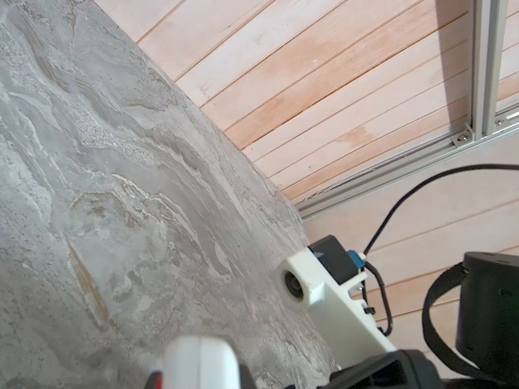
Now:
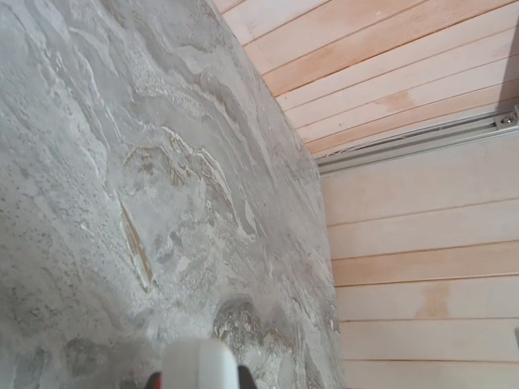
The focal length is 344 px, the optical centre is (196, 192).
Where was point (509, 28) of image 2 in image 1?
[434, 56]
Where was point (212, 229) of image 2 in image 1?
[178, 269]
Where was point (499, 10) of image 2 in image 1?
[420, 43]
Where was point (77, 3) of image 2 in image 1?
[17, 73]
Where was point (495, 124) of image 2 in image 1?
[453, 143]
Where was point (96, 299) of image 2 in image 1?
[41, 337]
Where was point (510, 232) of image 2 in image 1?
[496, 242]
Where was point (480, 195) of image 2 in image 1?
[458, 211]
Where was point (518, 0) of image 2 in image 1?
[434, 32]
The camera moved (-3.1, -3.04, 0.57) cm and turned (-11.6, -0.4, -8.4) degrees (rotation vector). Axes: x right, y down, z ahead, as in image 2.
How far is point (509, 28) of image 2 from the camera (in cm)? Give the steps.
Match in image 1: (434, 56)
Lens distortion: small, but non-square pixels can throw off triangulation
Estimated depth ≈ 48.9 cm
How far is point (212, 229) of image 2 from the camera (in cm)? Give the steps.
Match in image 1: (178, 269)
Lens distortion: small, but non-square pixels can throw off triangulation
Estimated depth ≈ 28.8 cm
